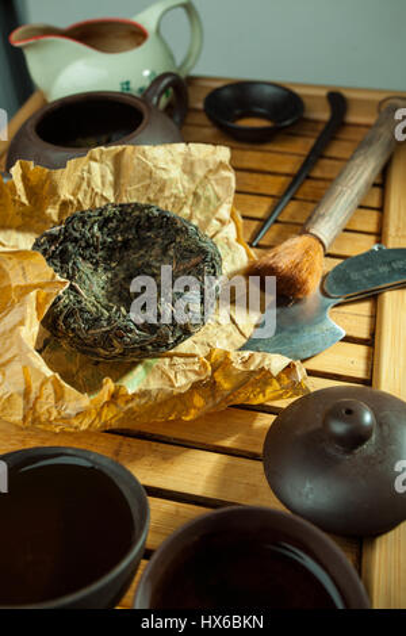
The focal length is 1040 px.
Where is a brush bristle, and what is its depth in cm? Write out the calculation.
Position in the image: (292, 265)
Endpoints: (246, 274), (322, 257)
Size in pixels = sqrt((322 - 246)^2 + (274 - 257)^2) = 78 px
Real size: about 4.6 cm
Depth = focal length * real size / size in pixels = 1040 * 4.6 / 78 = 61.3 cm
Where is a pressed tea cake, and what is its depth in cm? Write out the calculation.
Position in the image: (113, 275)
Endpoints: (54, 299), (219, 256)
Size in pixels = sqrt((219 - 54)^2 + (299 - 256)^2) = 171 px
Real size: about 9.5 cm
Depth = focal length * real size / size in pixels = 1040 * 9.5 / 171 = 57.8 cm
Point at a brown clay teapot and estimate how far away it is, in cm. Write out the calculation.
Position in the image: (99, 123)
Endpoints: (10, 146), (187, 100)
Size in pixels = sqrt((187 - 10)^2 + (146 - 100)^2) = 183 px
Real size: about 11.9 cm
Depth = focal length * real size / size in pixels = 1040 * 11.9 / 183 = 67.6 cm
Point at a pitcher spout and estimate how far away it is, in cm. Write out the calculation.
Position in the image: (33, 34)
Endpoints: (8, 38), (61, 29)
Size in pixels = sqrt((61 - 8)^2 + (38 - 29)^2) = 54 px
Real size: about 3.7 cm
Depth = focal length * real size / size in pixels = 1040 * 3.7 / 54 = 71.3 cm
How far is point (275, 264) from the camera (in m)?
0.61
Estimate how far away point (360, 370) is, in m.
0.58
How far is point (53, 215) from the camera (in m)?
0.62
